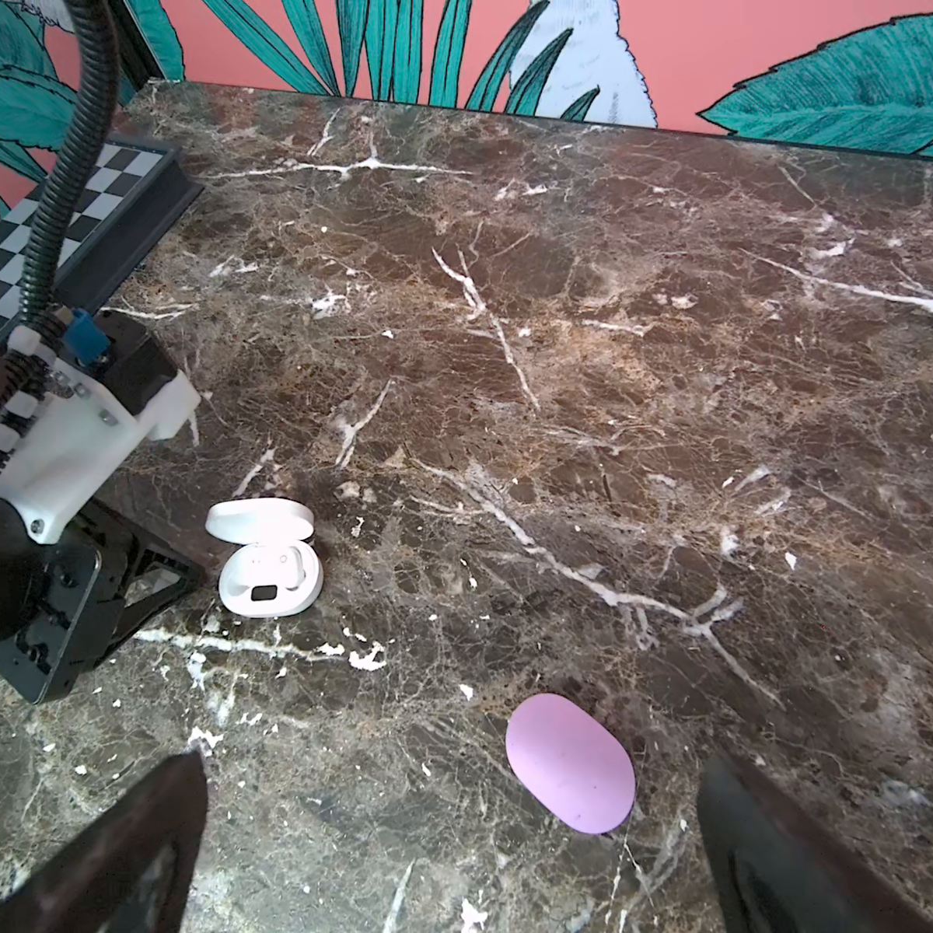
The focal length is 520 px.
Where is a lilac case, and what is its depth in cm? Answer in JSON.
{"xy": [571, 763], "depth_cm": 23.0}
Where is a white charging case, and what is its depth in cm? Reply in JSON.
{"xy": [275, 571], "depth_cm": 29.8}
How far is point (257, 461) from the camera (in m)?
0.36
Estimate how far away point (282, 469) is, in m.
0.35
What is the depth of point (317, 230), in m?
0.46
